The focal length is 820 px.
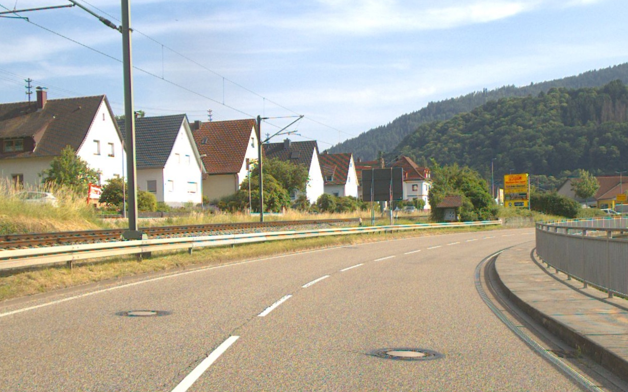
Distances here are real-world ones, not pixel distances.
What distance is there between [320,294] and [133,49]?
10378mm

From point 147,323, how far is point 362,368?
4.15m

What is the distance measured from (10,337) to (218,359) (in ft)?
9.71

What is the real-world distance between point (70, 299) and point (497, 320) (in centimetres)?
733

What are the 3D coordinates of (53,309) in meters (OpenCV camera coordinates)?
(-4.08, 1.70, 12.99)

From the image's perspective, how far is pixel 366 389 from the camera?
7341 mm

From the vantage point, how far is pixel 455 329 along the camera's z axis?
11669mm

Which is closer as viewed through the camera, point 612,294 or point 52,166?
point 612,294

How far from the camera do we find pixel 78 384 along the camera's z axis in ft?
23.8

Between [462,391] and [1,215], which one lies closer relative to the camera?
[462,391]

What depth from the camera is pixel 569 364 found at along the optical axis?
881 cm

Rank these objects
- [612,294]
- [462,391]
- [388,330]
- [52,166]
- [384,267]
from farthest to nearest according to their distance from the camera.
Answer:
[52,166], [384,267], [612,294], [388,330], [462,391]

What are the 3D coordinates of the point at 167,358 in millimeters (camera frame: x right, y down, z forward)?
(-1552, 1637, 8723)

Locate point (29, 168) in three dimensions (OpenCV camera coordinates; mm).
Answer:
(-23496, -2117, 68911)

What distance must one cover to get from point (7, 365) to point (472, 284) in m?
13.7

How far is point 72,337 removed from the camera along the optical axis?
1007cm

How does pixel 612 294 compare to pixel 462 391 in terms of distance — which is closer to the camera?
pixel 462 391

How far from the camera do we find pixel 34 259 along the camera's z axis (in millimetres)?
15734

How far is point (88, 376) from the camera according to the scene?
7.72 m

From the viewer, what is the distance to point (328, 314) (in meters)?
13.2

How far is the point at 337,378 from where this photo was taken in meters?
7.90

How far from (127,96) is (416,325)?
1392 centimetres

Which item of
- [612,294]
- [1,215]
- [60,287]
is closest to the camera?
[612,294]
